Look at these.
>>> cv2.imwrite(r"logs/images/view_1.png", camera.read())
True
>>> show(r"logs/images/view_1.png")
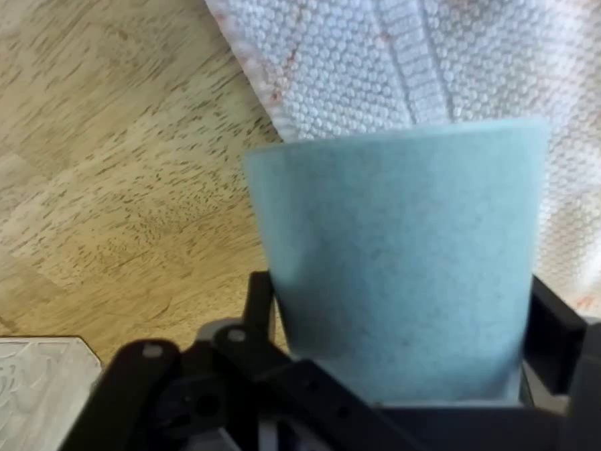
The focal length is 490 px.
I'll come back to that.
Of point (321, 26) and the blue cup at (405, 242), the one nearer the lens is the blue cup at (405, 242).
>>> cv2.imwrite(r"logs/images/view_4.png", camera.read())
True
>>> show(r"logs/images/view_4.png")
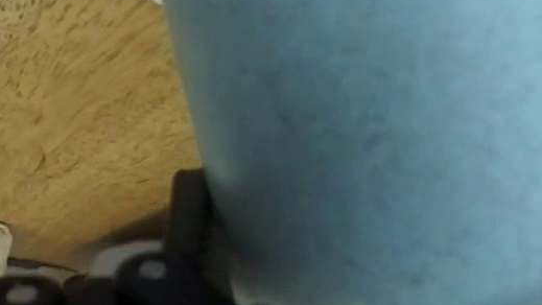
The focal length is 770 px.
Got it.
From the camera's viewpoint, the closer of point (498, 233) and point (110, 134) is point (498, 233).
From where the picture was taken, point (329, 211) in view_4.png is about 0.127 m away.
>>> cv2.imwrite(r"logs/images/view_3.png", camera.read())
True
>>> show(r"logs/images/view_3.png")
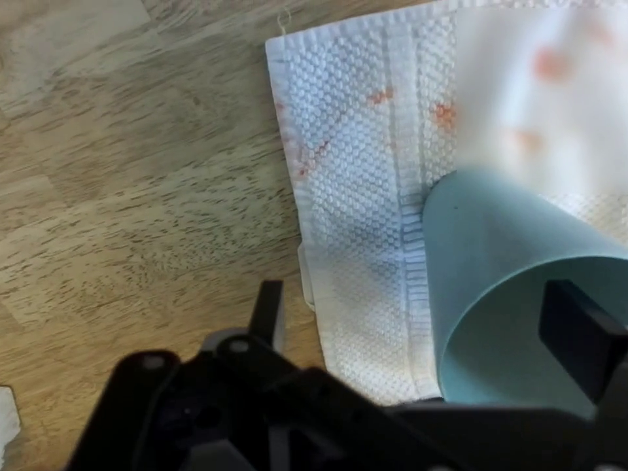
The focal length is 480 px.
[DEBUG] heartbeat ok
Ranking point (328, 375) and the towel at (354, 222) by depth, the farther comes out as the towel at (354, 222).
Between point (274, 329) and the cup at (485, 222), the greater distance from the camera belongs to the cup at (485, 222).
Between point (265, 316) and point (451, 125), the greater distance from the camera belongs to point (451, 125).
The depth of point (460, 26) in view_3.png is 0.236 m.
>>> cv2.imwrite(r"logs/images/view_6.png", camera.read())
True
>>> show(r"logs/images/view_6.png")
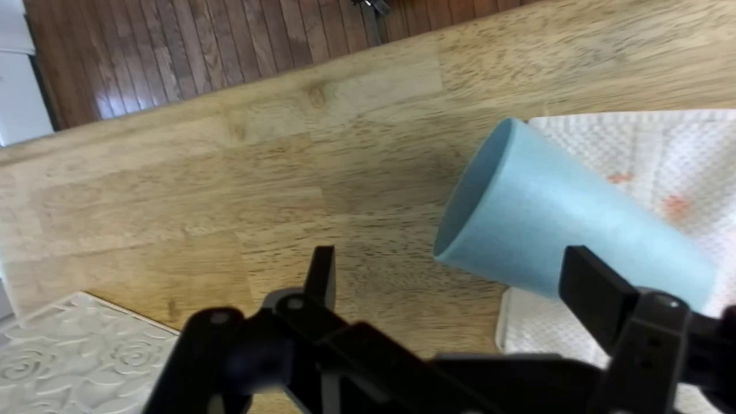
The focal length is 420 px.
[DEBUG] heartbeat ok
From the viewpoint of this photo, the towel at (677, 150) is 0.245 m away.
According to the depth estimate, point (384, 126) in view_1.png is 0.223 m from the camera.
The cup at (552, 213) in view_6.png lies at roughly 0.194 m from the camera.
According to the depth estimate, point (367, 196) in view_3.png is 0.283 m from the camera.
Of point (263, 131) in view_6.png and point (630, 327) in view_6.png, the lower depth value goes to point (630, 327) in view_6.png.
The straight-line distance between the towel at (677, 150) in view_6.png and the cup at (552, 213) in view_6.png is 0.114 m.
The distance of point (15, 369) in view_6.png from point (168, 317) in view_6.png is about 0.110 m.
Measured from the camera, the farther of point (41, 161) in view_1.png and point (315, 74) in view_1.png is point (41, 161) in view_1.png.
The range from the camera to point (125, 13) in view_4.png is 0.239 m.
